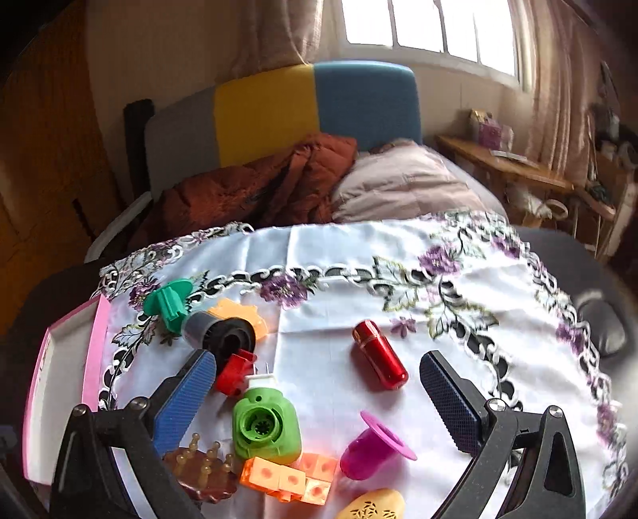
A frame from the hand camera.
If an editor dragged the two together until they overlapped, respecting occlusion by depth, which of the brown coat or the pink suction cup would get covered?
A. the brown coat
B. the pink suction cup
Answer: A
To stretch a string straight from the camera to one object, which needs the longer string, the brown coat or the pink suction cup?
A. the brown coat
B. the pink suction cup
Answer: A
